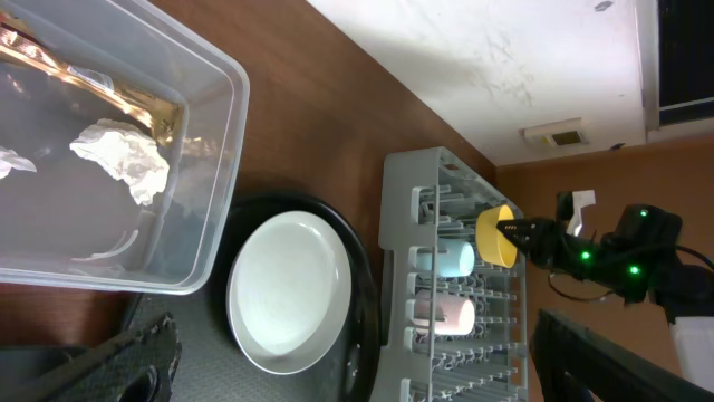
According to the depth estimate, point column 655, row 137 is 88.2cm from the camera.
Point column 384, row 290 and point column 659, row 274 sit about 36.6cm from each other.
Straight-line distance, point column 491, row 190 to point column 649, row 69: 35.0cm.
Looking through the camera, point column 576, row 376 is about 7.8cm away.
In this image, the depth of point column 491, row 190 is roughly 76.4cm.
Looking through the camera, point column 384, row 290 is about 57.3cm away.
